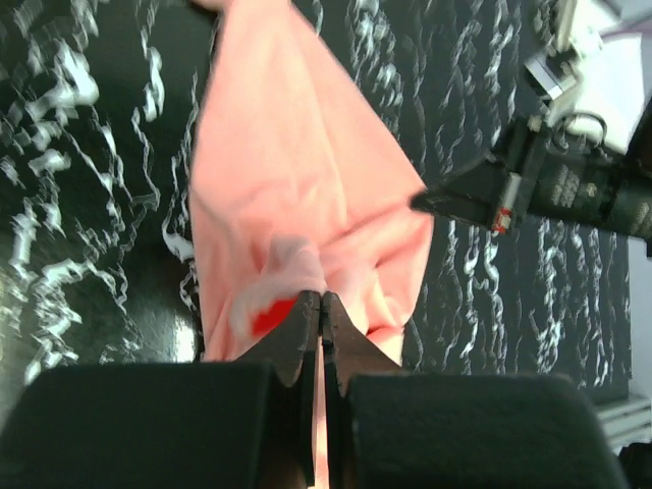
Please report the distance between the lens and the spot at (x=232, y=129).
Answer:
The depth of the spot at (x=232, y=129) is 12.8 inches.
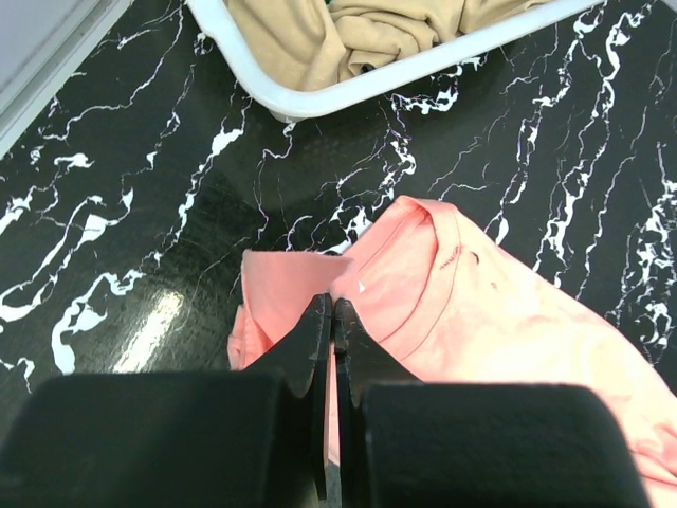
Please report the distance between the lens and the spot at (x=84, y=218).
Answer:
The depth of the spot at (x=84, y=218) is 11.0 inches.
